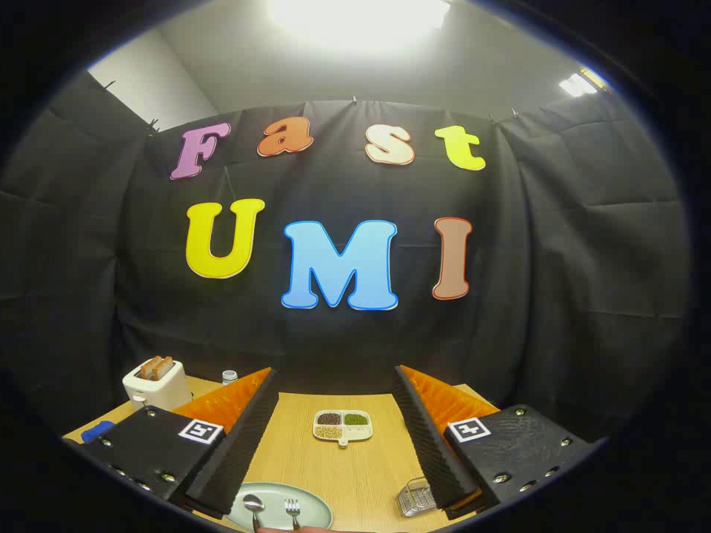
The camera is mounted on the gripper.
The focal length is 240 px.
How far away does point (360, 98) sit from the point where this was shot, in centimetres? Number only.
123.1
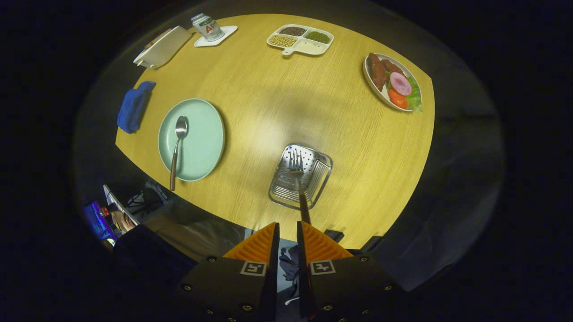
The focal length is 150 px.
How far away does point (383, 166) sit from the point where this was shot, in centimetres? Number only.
30.7
